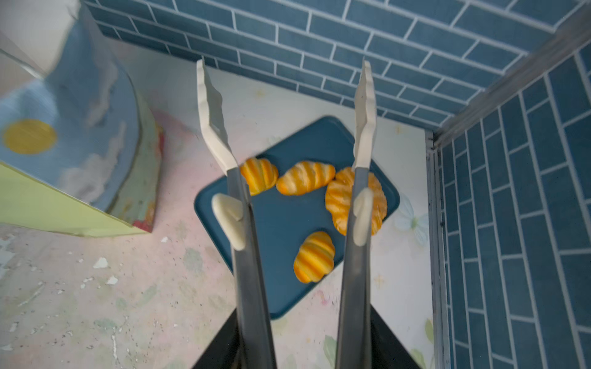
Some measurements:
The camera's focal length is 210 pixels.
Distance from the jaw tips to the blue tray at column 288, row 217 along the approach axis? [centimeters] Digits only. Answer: 30.0
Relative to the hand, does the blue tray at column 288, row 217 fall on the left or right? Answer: left
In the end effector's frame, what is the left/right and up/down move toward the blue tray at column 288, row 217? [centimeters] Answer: 2.1 left, 14.6 down
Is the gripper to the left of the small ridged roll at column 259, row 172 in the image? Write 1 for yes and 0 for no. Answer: 0
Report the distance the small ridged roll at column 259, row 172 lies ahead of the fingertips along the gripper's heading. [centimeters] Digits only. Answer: 31.3
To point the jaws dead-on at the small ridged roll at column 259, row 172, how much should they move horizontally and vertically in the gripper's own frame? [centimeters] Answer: 7.4 left, 5.9 down
